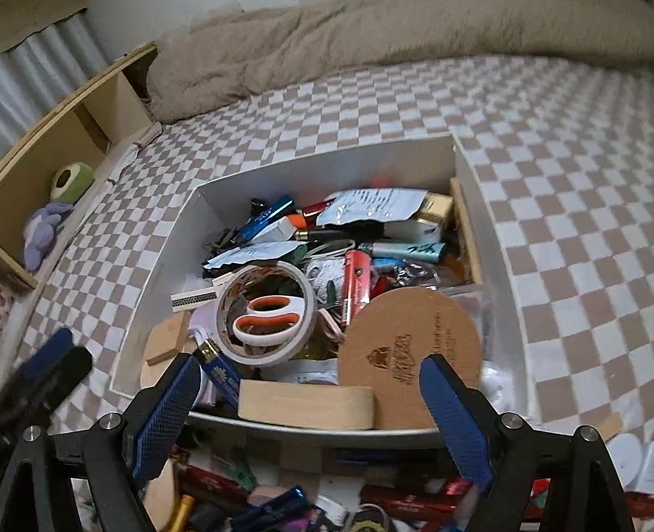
From this vantage point, how far off is the surface at x=63, y=233? Answer: 60.0 cm.
Compare the surface at x=89, y=329 with the surface at x=239, y=127: which one is closer to the camera? Answer: The surface at x=89, y=329.
Would you say the surface at x=169, y=198 or the surface at x=232, y=333 is farther from the camera? Answer: The surface at x=169, y=198.
Not the pixel distance, the real one: how far is the surface at x=285, y=511 from the surface at x=89, y=329? Answer: 43.0 cm.
Estimate how far from the lens the surface at x=285, y=511 is. Answer: 18.1 cm.
Work out how far the surface at x=561, y=273 is from the camera's viewpoint. Answer: 26.1 cm.
How much is the distance from the surface at x=169, y=198 to the surface at x=239, y=127? Answer: 26.1 cm.
